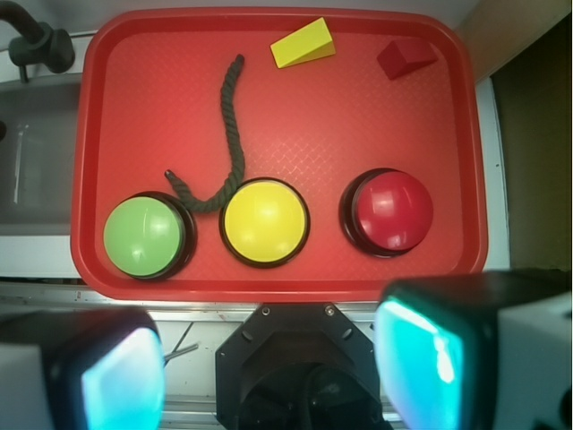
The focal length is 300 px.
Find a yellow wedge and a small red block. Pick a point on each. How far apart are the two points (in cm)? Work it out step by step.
Yellow wedge: pixel (303, 43), depth ≈ 29.0 cm
Small red block: pixel (405, 58), depth ≈ 28.4 cm
Difference in the image plane ≈ 10.2 cm
Depth difference = 29.0 − 28.4 = 0.6 cm
Total distance = √(difference in the image plane² + depth difference²) = √(10.2² + 0.6²) = 10.2 cm
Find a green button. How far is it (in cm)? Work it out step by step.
Location: (144, 236)
Edges: (119, 268), (167, 204)
Size in the image = √((167 − 119)² + (268 − 204)²) = 80 px
Actual size ≈ 6.8 cm
Depth = focal length × actual size / size in the image = 300 × 6.8 / 80 = 25.5 cm
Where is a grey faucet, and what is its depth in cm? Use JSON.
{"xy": [36, 40], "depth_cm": 25.7}
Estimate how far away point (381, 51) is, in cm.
30.7
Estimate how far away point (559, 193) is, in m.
0.242
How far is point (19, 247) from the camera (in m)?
0.282
